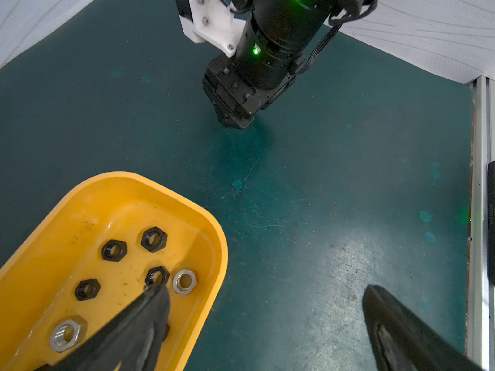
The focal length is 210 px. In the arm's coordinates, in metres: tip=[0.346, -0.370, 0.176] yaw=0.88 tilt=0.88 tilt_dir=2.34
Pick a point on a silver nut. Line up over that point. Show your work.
Silver nut: at (183, 287)
Going straight down, the gripper lands at: (247, 283)
Error right in the image ≈ -0.070 m
Error up in the image ≈ -0.005 m
Image right, in the arm's axes = (cos(yaw), sin(yaw)) = (cos(0.88), sin(0.88)) = (0.637, 0.771)
Image up, in the arm's axes = (-sin(yaw), cos(yaw)) = (-0.771, 0.637)
Move = error right · image right + error up · image up = -0.070 · (0.637, 0.771) + (-0.005) · (-0.771, 0.637) = (-0.041, -0.057) m
New position = tip + move = (0.346, -0.370) + (-0.041, -0.057) = (0.305, -0.427) m
Length of the move = √((-0.041)² + (-0.057)²) = 0.070 m
Lined up before moving (within 0.02 m)? 0.070 ≥ 0.02, so no
